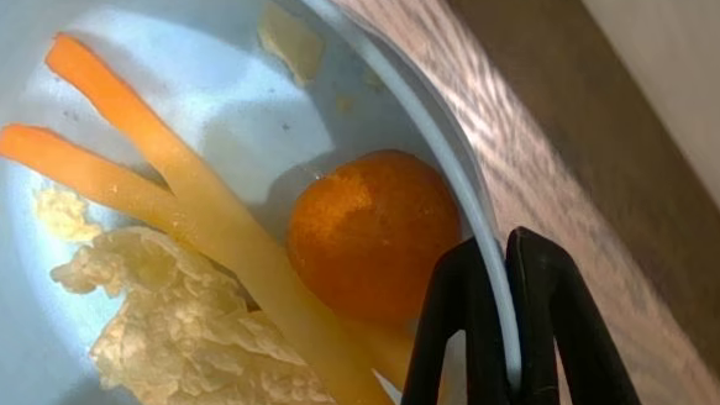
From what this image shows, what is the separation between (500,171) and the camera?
57.0 centimetres

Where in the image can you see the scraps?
(201,338)

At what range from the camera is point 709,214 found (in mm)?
582

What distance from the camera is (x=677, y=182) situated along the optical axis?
578 mm

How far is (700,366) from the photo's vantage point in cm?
60.4

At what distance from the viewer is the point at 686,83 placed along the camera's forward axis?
15.09 inches

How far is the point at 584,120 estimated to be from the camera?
1.868 ft

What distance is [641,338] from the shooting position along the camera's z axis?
0.594 m

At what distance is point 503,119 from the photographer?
0.567 m

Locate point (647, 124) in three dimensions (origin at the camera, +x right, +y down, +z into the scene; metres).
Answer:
(0.209, -0.057, 0.569)

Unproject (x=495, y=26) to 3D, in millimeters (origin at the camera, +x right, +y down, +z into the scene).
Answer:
(95, -120, 558)
